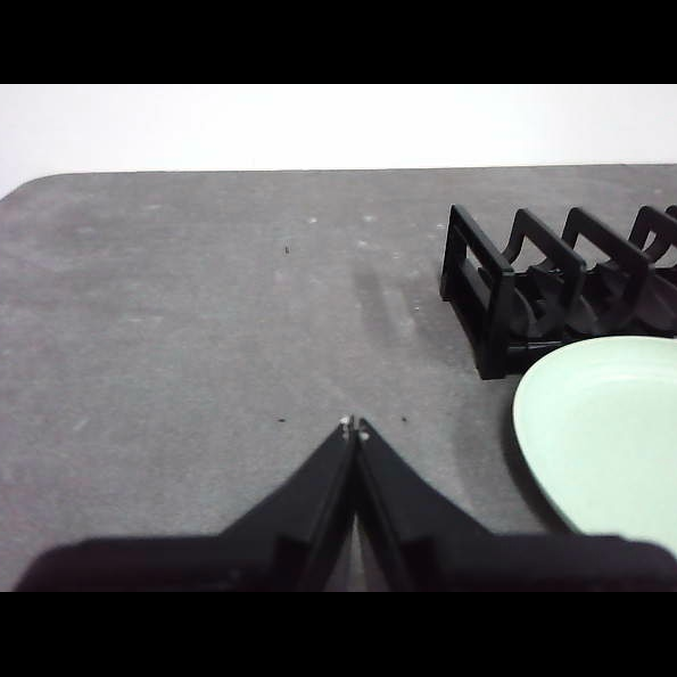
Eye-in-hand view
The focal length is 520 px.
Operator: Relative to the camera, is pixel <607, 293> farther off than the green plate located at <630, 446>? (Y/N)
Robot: Y
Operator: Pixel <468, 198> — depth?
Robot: approximately 65.7 centimetres
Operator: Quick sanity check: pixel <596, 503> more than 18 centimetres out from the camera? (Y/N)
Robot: Y
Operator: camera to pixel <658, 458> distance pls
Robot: approximately 28.6 centimetres
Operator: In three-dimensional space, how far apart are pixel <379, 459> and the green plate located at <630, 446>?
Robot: approximately 25.0 centimetres
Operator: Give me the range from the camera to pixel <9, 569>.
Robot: approximately 23.7 centimetres
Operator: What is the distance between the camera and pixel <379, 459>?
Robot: approximately 10.4 centimetres
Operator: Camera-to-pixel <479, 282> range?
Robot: approximately 38.3 centimetres
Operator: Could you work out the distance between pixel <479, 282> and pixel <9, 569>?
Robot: approximately 32.6 centimetres
